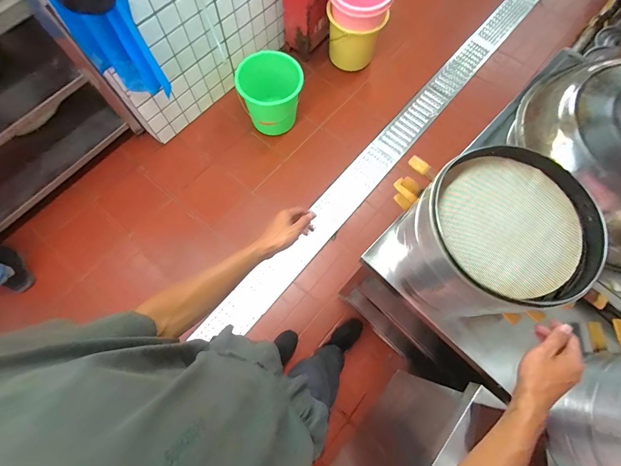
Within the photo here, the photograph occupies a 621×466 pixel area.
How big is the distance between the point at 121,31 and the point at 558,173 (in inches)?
53.67

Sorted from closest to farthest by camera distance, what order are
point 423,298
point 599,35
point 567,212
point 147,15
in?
point 567,212, point 423,298, point 147,15, point 599,35

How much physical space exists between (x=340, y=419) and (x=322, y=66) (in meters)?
2.01

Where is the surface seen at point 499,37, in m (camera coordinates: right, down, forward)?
(1.283, -1.331, 2.027)

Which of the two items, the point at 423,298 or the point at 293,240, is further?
the point at 423,298

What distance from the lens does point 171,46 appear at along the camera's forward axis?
1.37 m

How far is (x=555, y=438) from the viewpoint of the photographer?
61.3cm

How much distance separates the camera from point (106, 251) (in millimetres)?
1599

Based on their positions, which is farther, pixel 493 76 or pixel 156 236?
pixel 493 76

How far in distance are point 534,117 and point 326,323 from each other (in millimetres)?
1112

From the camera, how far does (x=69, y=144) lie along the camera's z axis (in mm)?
1563

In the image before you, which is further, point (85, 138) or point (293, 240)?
point (85, 138)

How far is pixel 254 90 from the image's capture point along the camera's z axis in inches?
60.77

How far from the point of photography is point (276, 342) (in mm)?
1386

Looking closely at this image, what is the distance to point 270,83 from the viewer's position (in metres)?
1.52

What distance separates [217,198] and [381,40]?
146.4 centimetres

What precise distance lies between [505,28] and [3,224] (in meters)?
3.18

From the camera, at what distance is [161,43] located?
1.33 m

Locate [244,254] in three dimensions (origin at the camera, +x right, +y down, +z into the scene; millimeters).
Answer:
(-115, 37, 518)

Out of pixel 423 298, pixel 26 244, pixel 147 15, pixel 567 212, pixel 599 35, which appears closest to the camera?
pixel 567 212

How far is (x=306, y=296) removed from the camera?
149.7 centimetres

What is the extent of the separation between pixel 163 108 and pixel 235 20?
59.6 cm

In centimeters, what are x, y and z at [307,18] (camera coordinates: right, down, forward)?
(-1.5, -121.9, 169.1)
